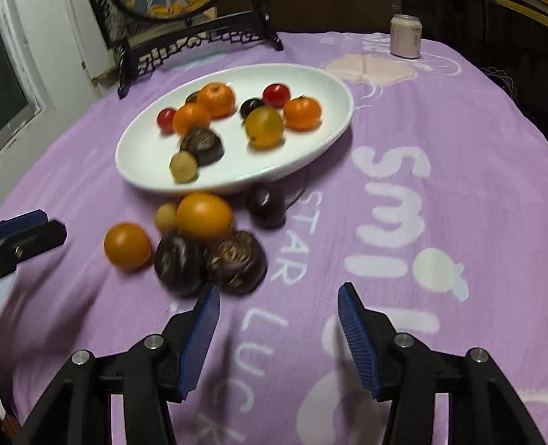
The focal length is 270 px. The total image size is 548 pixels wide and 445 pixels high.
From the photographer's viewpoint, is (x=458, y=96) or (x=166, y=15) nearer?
(x=458, y=96)

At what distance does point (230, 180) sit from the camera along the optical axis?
0.18 meters

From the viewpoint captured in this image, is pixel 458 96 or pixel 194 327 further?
pixel 458 96

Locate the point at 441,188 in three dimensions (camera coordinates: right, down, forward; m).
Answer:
(0.137, -0.028, 0.188)

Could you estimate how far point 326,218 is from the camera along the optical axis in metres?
0.19

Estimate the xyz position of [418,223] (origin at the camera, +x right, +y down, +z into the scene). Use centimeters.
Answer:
(10.3, 0.1, 17.3)

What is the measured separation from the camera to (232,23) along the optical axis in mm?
495

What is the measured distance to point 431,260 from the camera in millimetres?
153

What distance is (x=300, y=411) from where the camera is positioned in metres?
0.11

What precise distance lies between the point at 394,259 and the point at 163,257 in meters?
0.14

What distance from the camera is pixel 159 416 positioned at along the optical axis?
1.86 inches

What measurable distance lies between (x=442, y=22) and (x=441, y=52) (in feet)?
9.59

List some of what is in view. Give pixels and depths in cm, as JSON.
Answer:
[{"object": "dark plum", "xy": [265, 202], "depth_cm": 18.2}, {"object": "small yellow fruit", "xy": [166, 217], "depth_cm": 18.9}, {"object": "white oval plate", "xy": [144, 159], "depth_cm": 26.4}, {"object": "pale can", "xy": [405, 37], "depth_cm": 37.9}]

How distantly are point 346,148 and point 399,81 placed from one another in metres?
0.20

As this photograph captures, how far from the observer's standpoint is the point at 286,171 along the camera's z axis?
7.50 inches

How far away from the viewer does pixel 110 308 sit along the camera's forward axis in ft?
0.54

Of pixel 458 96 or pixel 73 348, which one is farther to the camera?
pixel 458 96

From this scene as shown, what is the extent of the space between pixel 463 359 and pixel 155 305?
6.91 inches
